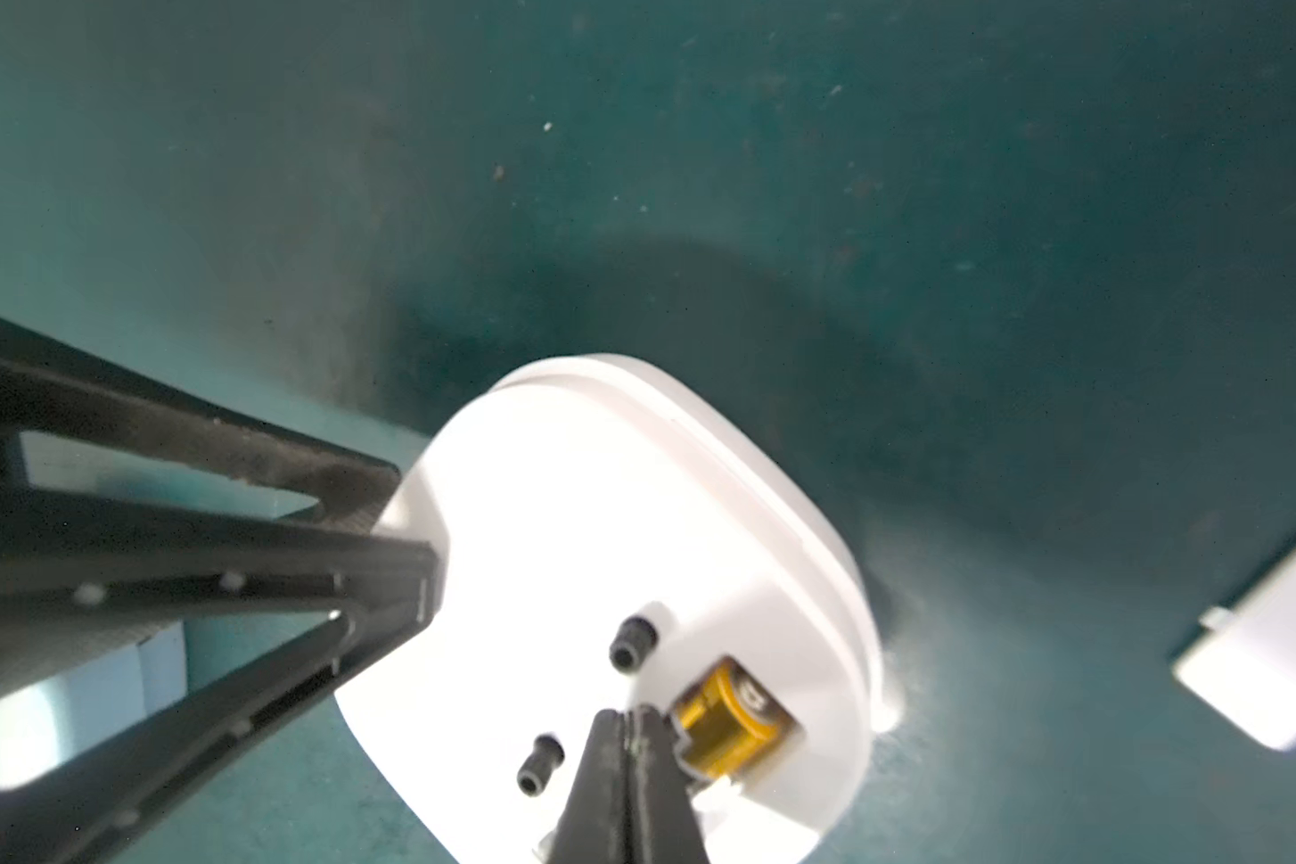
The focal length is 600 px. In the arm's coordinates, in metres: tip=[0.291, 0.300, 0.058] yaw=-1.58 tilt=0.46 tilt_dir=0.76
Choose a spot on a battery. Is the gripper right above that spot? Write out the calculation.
Battery: at (732, 723)
Going straight down, the gripper lands at: (630, 713)
Error right in the picture ≈ 0.018 m
Error up in the picture ≈ 0.003 m
Picture right, in the arm's axes = (cos(yaw), sin(yaw)) = (cos(-1.58), sin(-1.58)) = (-0.009, -1.000)
Picture up, in the arm's axes = (-sin(yaw), cos(yaw)) = (1.000, -0.009)
Move = error right × picture right + error up × picture up = 0.018 × (-0.009, -1.000) + 0.003 × (1.000, -0.009) = (0.003, -0.018) m
Target = tip + move = (0.291, 0.300) + (0.003, -0.018) = (0.294, 0.282) m
Length of the move = √(0.003² + (-0.018)²) = 0.018 m
Lined up (within 0.02 m)? 0.018 < 0.02, so yes
